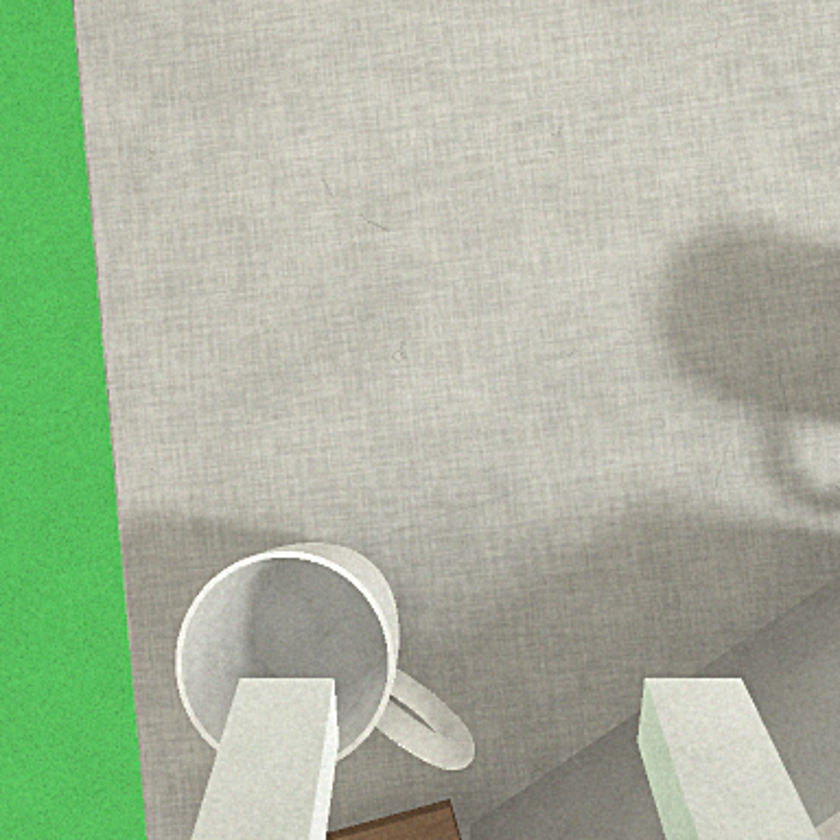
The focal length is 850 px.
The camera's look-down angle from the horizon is 86°.
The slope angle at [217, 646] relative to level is 87°.
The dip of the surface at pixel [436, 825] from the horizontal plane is 1°.
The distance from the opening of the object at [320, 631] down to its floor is 0.078 m.
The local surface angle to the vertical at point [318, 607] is 90°.
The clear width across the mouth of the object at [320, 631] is 0.068 m.
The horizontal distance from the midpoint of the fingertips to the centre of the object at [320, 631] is 0.067 m.
